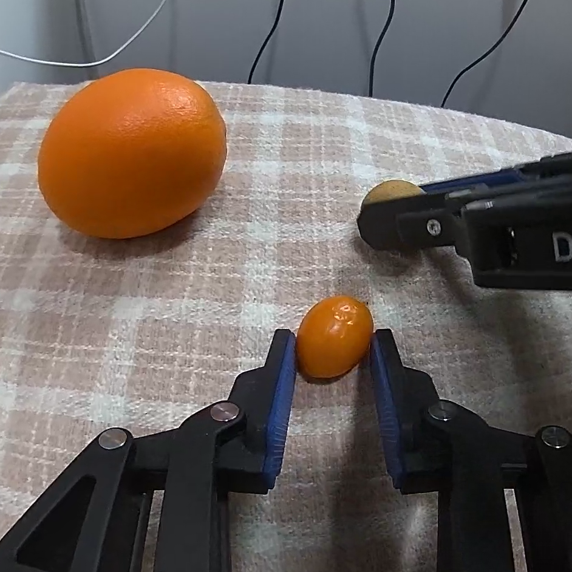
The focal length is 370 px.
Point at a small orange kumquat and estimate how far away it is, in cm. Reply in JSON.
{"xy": [334, 346], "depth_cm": 11.4}
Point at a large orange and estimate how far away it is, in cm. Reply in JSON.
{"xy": [132, 152], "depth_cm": 10.6}
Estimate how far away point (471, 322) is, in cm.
14.7
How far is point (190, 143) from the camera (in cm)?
11.8
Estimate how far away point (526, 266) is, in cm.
6.4
